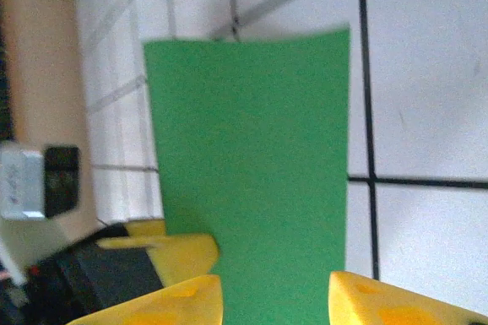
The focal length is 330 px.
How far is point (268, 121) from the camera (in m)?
0.181
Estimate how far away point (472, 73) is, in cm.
11.5
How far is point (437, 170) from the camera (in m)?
0.127
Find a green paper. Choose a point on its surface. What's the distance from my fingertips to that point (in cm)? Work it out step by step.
Where the fingertips would meet: at (273, 290), depth ≈ 9.3 cm
Green paper: at (251, 115), depth ≈ 18.4 cm
Forward = object depth − fingertip depth = 18.4 − 9.3 = 9.1 cm
Right of the fingertips ≈ -1.1 cm
Down from the fingertips ≈ -6.3 cm
Straight-line distance = √(forward² + right² + down²) = √(9.1² + (-1.1)² + (-6.3)²) = 11.1 cm
